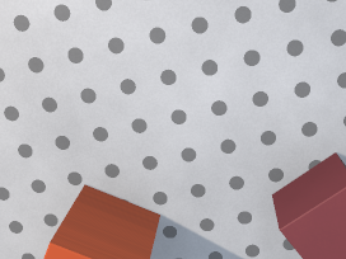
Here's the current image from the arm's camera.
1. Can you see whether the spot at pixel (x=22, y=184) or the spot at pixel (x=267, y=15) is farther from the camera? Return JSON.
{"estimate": "spot at pixel (x=22, y=184)"}
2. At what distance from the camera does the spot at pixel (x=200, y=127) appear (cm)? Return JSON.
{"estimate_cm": 20.9}
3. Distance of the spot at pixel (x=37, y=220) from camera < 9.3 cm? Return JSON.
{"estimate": false}
